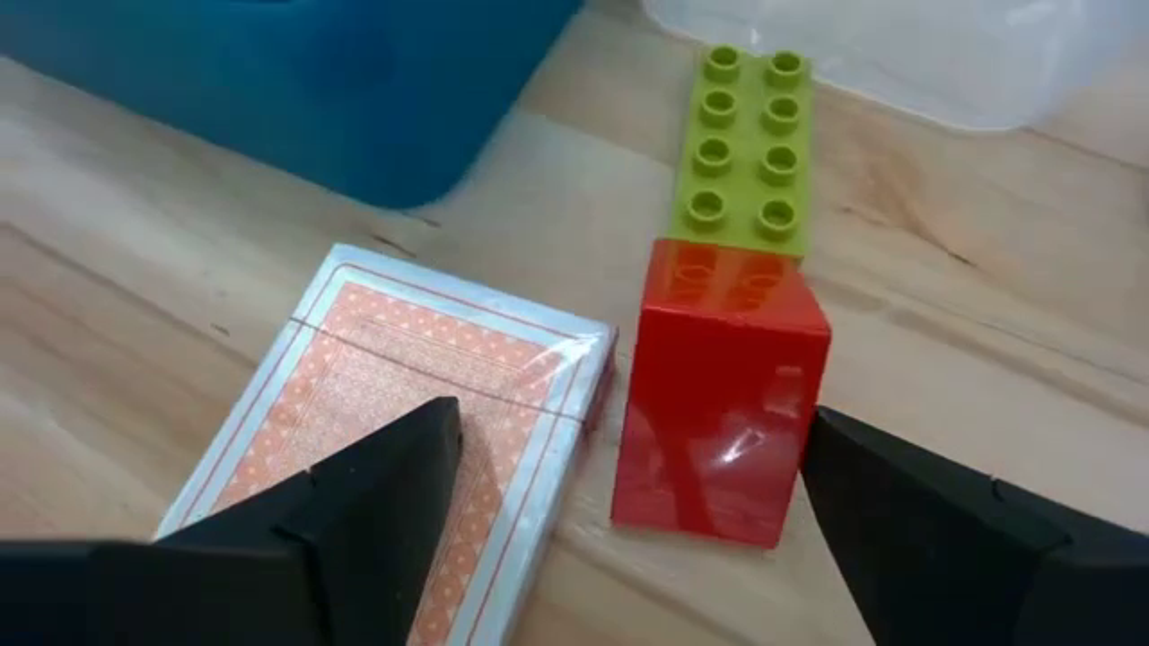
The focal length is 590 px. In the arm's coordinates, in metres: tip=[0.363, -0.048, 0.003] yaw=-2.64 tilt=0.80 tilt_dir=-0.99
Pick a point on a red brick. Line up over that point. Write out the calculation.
Red brick: at (722, 417)
Where the gripper would land: (633, 424)
Error right in the picture ≈ 0.015 m
Error up in the picture ≈ -0.001 m
Picture right, in the arm's axes = (cos(yaw), sin(yaw)) = (cos(-2.64), sin(-2.64)) = (-0.877, -0.481)
Picture up, in the arm's axes = (-sin(yaw), cos(yaw)) = (0.481, -0.877)
Move = error right × picture right + error up × picture up = 0.015 × (-0.877, -0.481) + (-0.001) × (0.481, -0.877) = (-0.014, -0.006) m
Goal = tip + move = (0.363, -0.048) + (-0.014, -0.006) = (0.349, -0.054) m
Length of the move = √((-0.014)² + (-0.006)²) = 0.015 m
Lined up to begin with (within 0.02 m)? 0.015 < 0.02, so yes
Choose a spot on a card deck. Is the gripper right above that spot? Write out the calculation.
Card deck: at (381, 368)
Where the gripper would land: (633, 424)
Error right in the picture ≈ -0.049 m
Error up in the picture ≈ 0.012 m
Picture right, in the arm's axes = (cos(yaw), sin(yaw)) = (cos(-2.64), sin(-2.64)) = (-0.877, -0.481)
Picture up, in the arm's axes = (-sin(yaw), cos(yaw)) = (0.481, -0.877)
Move = error right × picture right + error up × picture up = -0.049 × (-0.877, -0.481) + 0.012 × (0.481, -0.877) = (0.049, 0.013) m
Goal = tip + move = (0.363, -0.048) + (0.049, 0.013) = (0.412, -0.035) m
Length of the move = √(0.049² + 0.013²) = 0.051 m
Lined up (within 0.02 m)? 0.051 ≥ 0.02, so no
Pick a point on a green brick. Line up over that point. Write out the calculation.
Green brick: at (744, 148)
Where the gripper would land: (633, 424)
Error right in the picture ≈ 0.032 m
Error up in the picture ≈ 0.076 m
Picture right, in the arm's axes = (cos(yaw), sin(yaw)) = (cos(-2.64), sin(-2.64)) = (-0.877, -0.481)
Picture up, in the arm's axes = (-sin(yaw), cos(yaw)) = (0.481, -0.877)
Move = error right × picture right + error up × picture up = 0.032 × (-0.877, -0.481) + 0.076 × (0.481, -0.877) = (0.008, -0.082) m
Goal = tip + move = (0.363, -0.048) + (0.008, -0.082) = (0.371, -0.130) m
Length of the move = √(0.008² + (-0.082)²) = 0.082 m
Lined up to begin with (within 0.02 m)? 0.082 ≥ 0.02, so no
